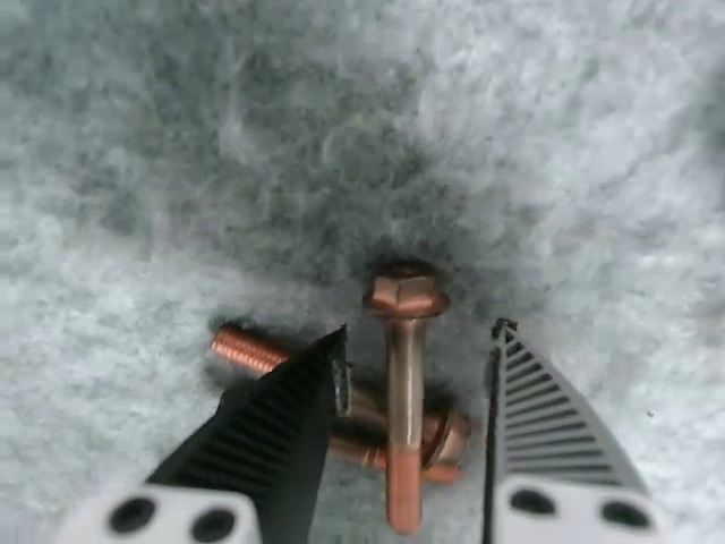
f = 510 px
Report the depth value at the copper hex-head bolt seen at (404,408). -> About 13.1 centimeters.
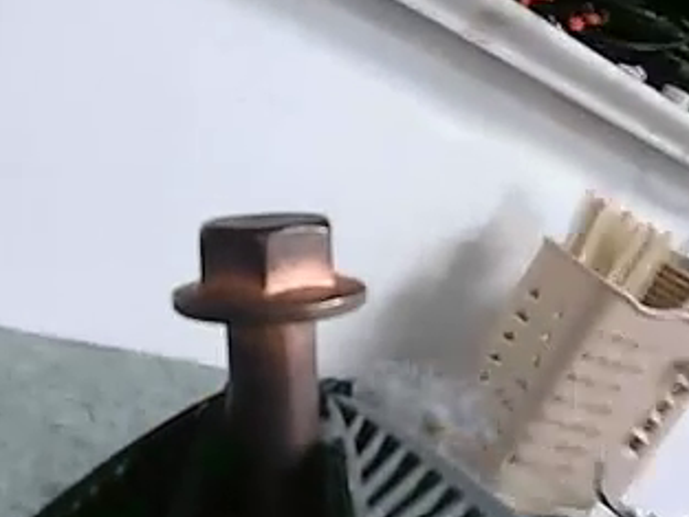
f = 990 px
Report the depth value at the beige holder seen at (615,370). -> About 62.1 centimeters.
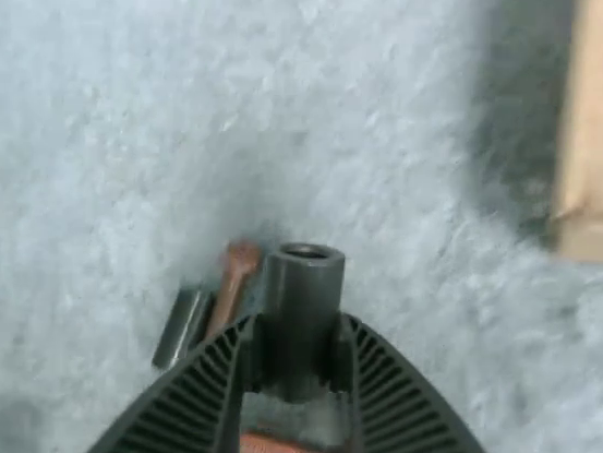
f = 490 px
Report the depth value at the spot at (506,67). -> About 18.5 centimeters.
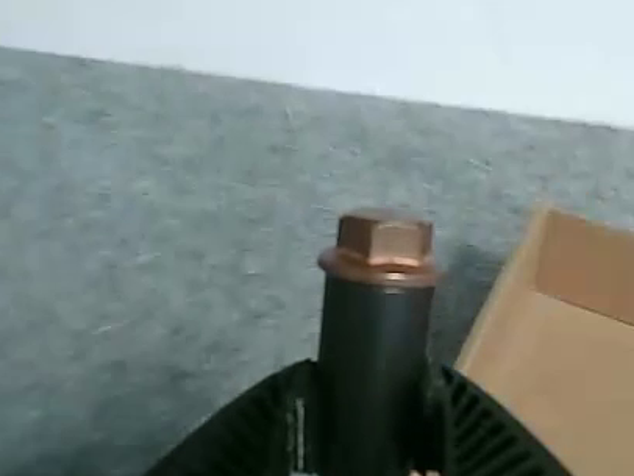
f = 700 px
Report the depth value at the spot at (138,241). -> About 34.6 centimeters.
